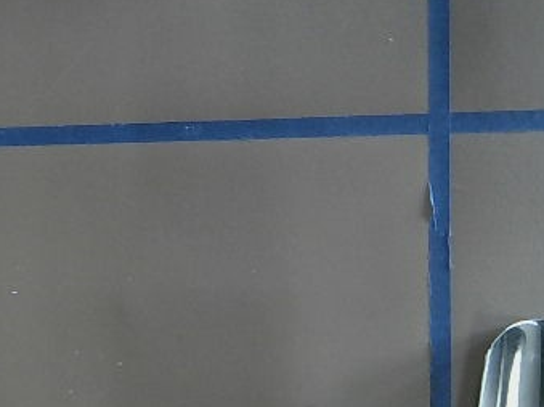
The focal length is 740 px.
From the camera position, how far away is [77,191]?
376 mm

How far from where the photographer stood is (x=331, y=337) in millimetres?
360

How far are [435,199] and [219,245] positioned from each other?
107 millimetres

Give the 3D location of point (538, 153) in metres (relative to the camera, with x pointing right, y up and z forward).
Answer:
(0.125, 0.023, 0.361)

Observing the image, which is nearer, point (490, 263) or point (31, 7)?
point (490, 263)

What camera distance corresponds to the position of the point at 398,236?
0.362 meters

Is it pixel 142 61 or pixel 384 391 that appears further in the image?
pixel 142 61

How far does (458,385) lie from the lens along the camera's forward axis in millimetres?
354

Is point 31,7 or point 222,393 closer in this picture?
point 222,393

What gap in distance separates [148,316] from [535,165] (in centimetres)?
20.0

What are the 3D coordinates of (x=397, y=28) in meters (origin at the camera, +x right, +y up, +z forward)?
(0.060, 0.085, 0.371)

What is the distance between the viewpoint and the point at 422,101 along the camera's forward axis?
36.7 cm

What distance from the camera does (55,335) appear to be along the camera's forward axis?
1.216ft

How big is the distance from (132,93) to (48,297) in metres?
0.113

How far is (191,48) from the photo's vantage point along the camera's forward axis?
1.240 ft

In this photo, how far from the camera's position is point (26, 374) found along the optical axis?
370 millimetres

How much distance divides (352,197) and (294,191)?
0.028 meters

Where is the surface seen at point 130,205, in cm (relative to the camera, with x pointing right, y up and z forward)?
(-7.2, -0.1, 37.4)

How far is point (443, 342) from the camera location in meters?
0.356

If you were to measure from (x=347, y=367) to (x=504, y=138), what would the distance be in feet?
0.435

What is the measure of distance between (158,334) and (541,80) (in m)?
0.221
